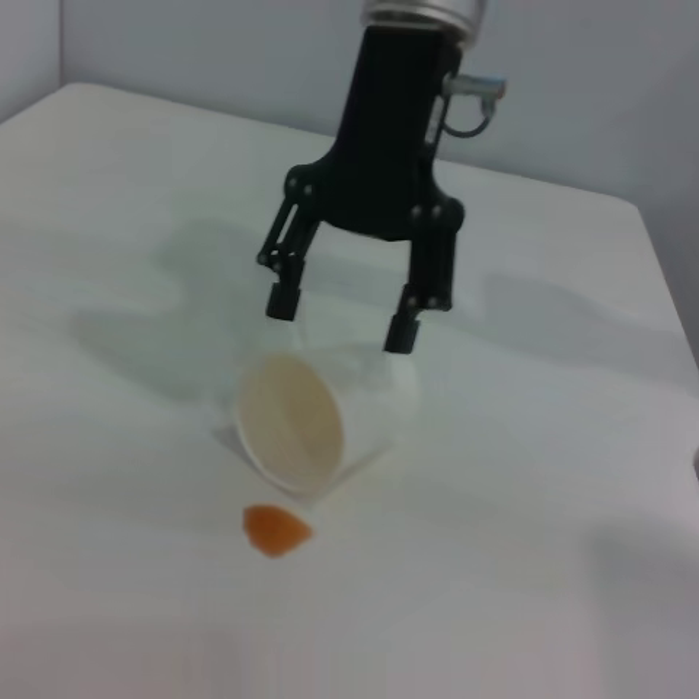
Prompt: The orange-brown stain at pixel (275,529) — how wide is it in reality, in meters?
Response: 0.032 meters.

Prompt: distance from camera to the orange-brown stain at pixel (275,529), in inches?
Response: 16.6 inches.

